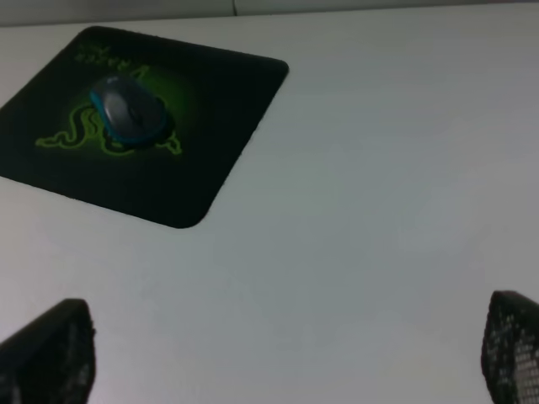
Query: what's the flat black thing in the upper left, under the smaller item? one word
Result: Mousepad
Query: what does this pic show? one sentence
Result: A mostly bare white table with a computer mouse on a black and green mousepad, seen from above between two dark gripper fingers.
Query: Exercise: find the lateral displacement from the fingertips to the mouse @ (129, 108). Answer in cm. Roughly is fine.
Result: Left by 14 cm.
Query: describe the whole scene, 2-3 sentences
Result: A white tabletop with a black Razer mousepad at the upper left, its green logo partly covered by a dark computer mouse with blue edging. The rest of the table is empty. Dark textured gripper fingers poke in at the lower left and lower right corners.
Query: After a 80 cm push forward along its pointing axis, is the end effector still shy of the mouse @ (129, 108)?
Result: No.
